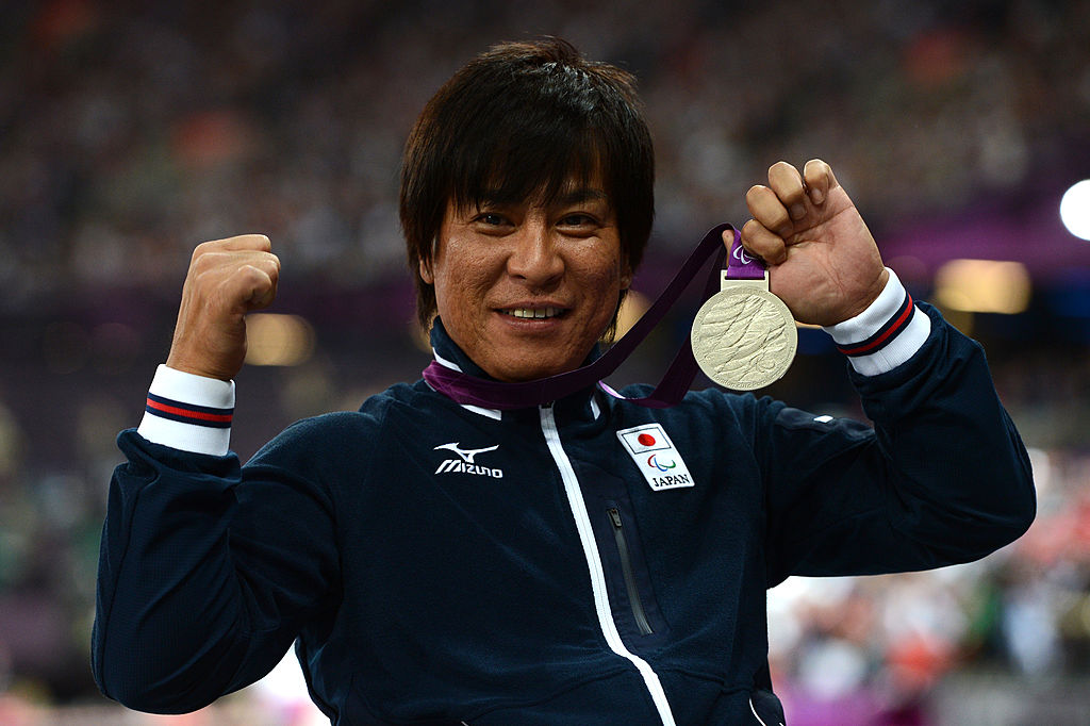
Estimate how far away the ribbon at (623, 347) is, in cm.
390.0
